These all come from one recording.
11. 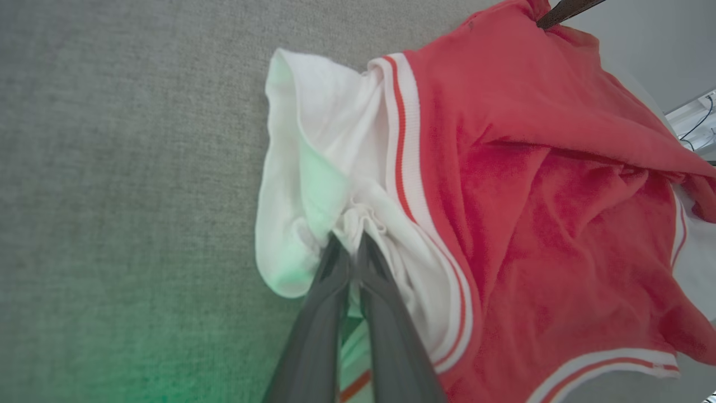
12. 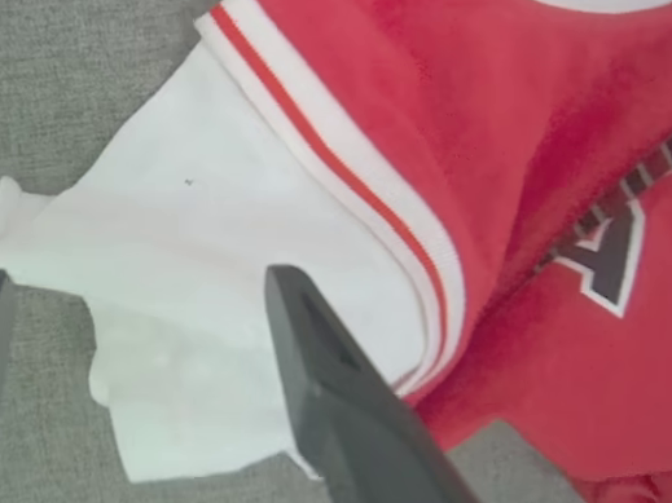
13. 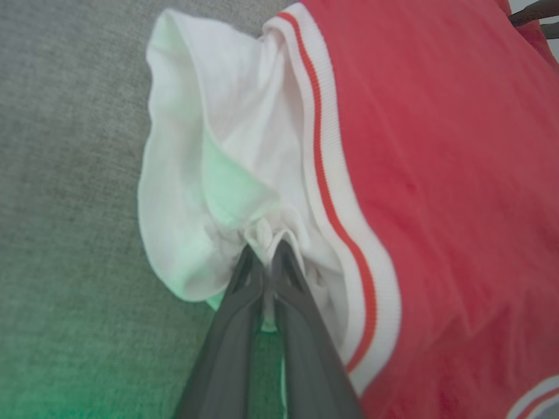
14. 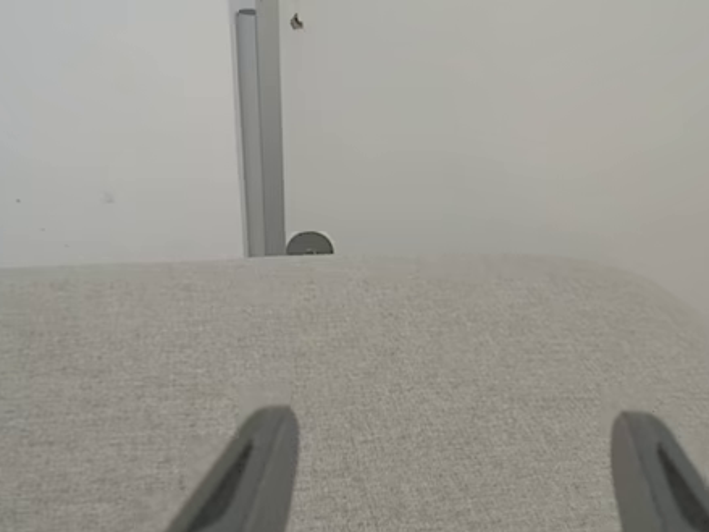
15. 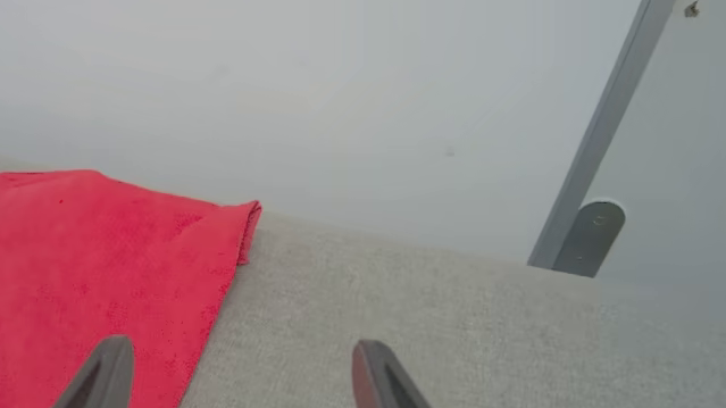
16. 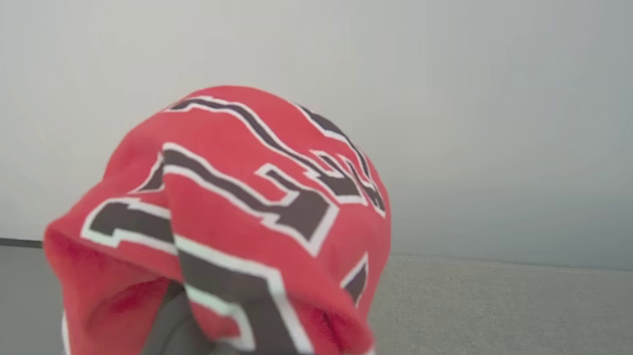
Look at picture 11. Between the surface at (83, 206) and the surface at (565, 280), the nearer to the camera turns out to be the surface at (83, 206).
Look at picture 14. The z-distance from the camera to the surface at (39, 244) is 628 mm.
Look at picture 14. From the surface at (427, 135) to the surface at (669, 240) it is 287 mm.
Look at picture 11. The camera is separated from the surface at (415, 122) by 109 mm.
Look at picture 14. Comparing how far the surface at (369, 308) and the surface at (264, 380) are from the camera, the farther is the surface at (369, 308).
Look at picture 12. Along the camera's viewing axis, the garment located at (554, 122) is 185 mm out.
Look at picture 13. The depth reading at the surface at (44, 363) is 67 mm.
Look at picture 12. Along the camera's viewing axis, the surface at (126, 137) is 155 mm out.
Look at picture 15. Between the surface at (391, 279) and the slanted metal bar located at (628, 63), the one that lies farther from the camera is the slanted metal bar located at (628, 63).
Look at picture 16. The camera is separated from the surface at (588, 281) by 449 mm.
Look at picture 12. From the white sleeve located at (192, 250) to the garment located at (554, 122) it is 102 mm.
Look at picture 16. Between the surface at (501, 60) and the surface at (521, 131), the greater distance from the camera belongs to the surface at (521, 131).
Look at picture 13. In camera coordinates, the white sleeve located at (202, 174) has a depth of 86 mm.
